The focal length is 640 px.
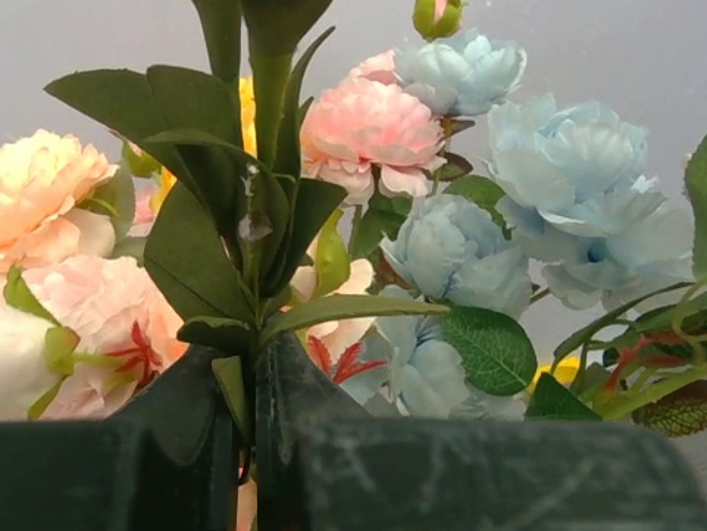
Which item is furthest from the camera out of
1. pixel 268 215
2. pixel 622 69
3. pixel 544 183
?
pixel 622 69

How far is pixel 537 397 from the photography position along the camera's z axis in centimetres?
24.9

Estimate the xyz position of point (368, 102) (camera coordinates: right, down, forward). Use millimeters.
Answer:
(6, -78, 305)

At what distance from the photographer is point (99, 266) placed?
209 mm

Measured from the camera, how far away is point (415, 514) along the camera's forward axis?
0.107 ft

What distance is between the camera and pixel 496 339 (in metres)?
0.255

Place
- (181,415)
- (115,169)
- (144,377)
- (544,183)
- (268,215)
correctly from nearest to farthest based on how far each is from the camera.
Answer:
1. (181,415)
2. (268,215)
3. (144,377)
4. (544,183)
5. (115,169)

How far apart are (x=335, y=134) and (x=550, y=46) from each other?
1.418ft

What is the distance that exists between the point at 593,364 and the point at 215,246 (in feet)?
0.590

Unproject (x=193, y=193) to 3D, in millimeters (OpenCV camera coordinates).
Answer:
(-26, -12, 99)

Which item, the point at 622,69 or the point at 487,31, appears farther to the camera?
the point at 622,69

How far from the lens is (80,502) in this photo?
0.033 m

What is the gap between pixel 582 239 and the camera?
9.42 inches

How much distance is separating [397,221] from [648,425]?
0.131m

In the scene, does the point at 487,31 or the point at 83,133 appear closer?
the point at 83,133

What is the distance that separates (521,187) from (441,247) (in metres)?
0.039

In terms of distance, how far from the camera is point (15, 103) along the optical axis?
0.465 meters

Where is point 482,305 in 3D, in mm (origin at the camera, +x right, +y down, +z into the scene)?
(48, 15, 256)

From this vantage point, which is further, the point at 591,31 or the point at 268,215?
the point at 591,31

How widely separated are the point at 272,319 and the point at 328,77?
497 millimetres

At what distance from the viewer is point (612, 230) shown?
23.1 centimetres

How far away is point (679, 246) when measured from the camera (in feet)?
0.797

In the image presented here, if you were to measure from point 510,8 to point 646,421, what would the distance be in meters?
0.488
